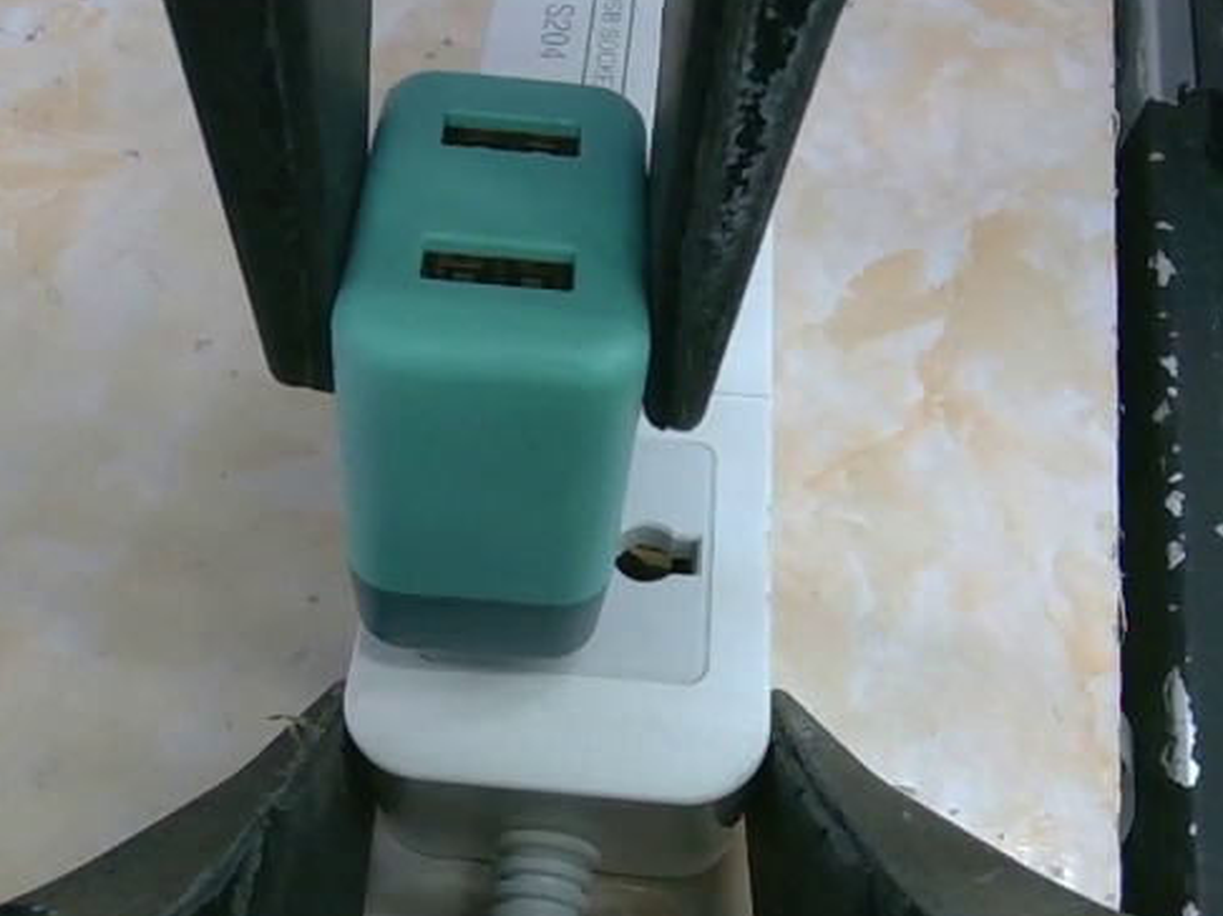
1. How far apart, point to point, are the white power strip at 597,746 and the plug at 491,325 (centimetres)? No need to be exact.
Straight line: 5 centimetres.
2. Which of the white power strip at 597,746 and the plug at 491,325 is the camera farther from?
The white power strip, I'd say.
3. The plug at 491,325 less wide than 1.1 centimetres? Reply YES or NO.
NO
